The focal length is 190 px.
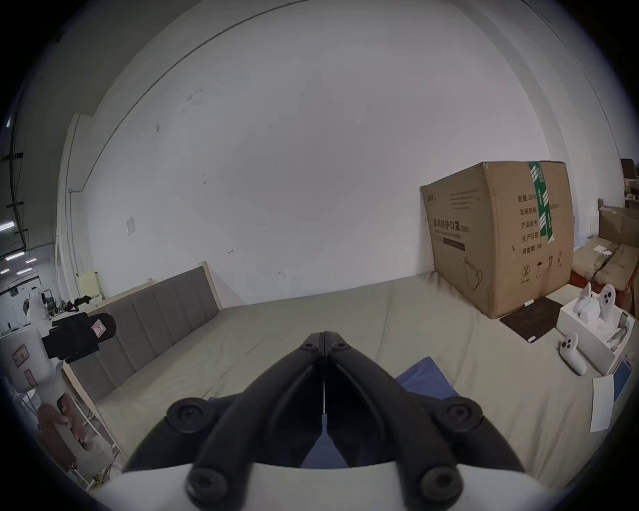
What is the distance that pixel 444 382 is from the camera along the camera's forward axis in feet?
1.055

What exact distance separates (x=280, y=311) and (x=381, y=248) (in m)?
0.675

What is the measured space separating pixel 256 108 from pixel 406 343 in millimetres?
1542

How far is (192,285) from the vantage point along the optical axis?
3.666ft

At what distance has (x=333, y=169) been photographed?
103.8cm

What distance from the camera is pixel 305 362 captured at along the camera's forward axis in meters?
0.079

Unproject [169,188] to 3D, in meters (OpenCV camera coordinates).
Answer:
(-1.281, -0.570, 1.270)

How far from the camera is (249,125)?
106.3 cm

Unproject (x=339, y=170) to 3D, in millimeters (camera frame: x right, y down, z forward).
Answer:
(112, -486, 1034)

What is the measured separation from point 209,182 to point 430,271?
1.590m

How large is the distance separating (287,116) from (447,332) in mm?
1382

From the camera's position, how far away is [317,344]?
94mm

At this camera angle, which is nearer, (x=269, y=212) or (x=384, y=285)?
(x=384, y=285)

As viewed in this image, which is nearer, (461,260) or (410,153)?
(461,260)

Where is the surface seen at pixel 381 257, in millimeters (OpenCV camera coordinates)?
(361, 11, 1090)

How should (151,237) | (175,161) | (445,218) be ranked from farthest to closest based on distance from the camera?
(151,237)
(175,161)
(445,218)

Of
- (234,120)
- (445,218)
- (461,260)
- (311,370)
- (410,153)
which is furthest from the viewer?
(234,120)

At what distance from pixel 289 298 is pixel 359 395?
3.917 feet

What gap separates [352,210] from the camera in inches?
41.98

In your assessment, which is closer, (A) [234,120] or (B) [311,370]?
(B) [311,370]

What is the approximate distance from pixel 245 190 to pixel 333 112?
74.3 centimetres

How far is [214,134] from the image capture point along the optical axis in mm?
1115

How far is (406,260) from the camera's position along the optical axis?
3.500 feet
